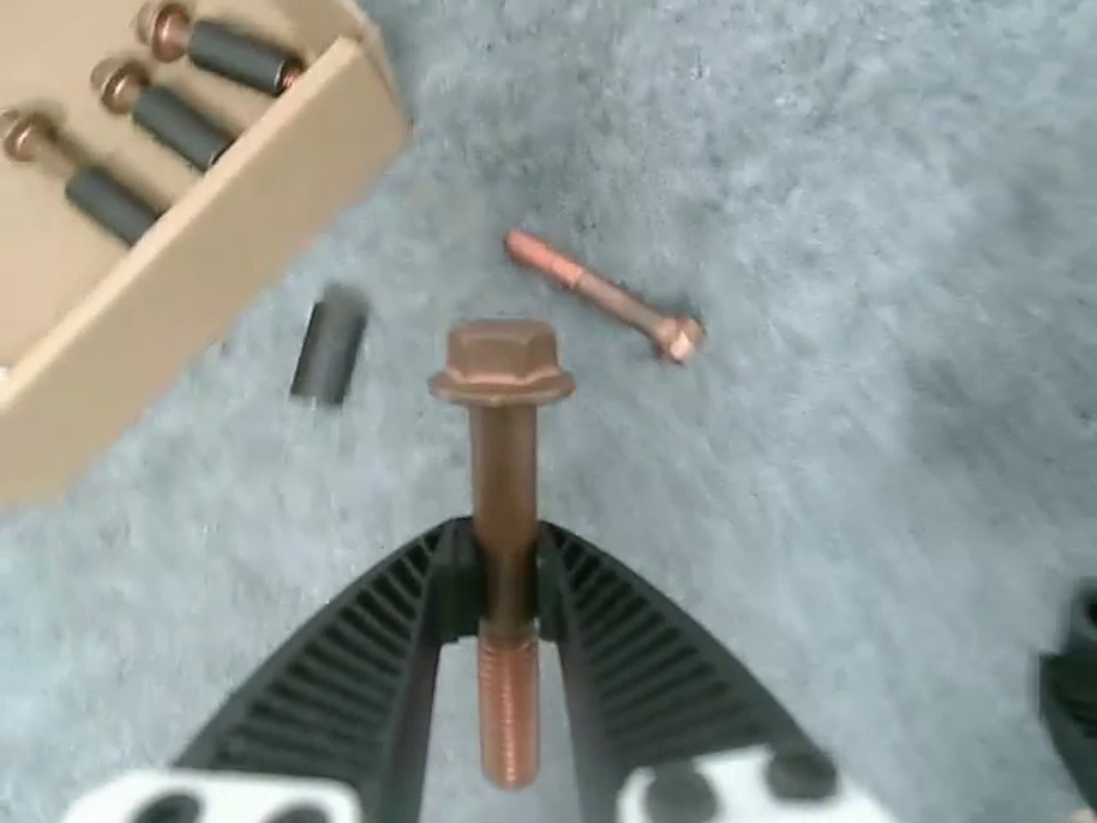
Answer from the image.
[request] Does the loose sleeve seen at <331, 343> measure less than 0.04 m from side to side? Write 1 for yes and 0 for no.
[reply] 1
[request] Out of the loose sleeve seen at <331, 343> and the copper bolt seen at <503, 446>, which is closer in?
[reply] the copper bolt
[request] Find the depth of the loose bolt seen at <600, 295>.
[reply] 25.9 cm
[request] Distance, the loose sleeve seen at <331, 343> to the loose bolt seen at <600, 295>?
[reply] 9.1 cm
